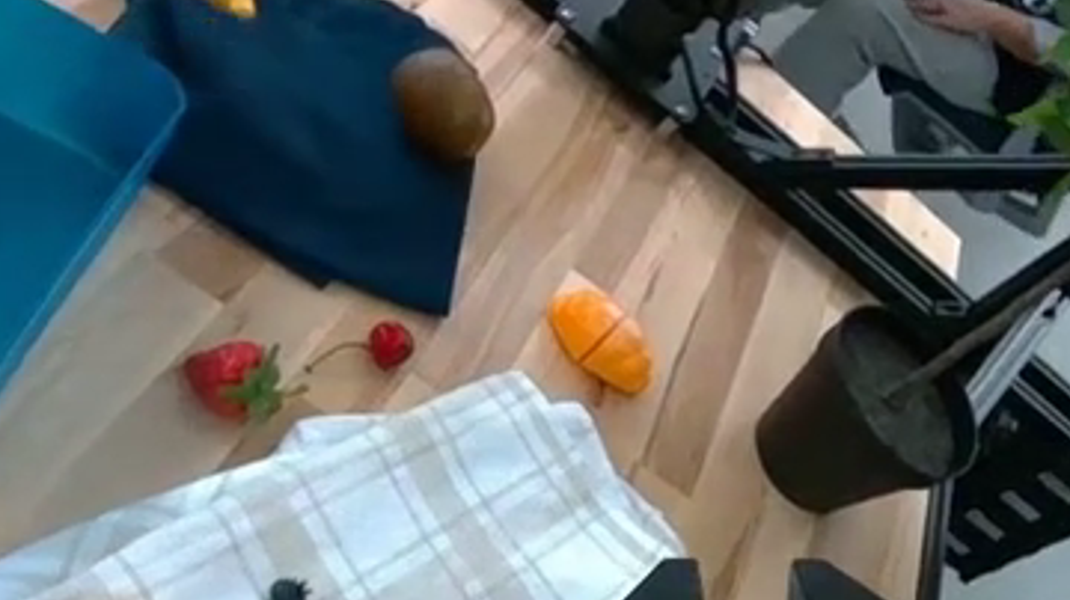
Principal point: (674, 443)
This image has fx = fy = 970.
Input: where is the dark berry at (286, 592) relative to the camera? answer as x, y, z in cm, using x forward, y left, z up.
Output: [38.0, 15.2, -5.9]
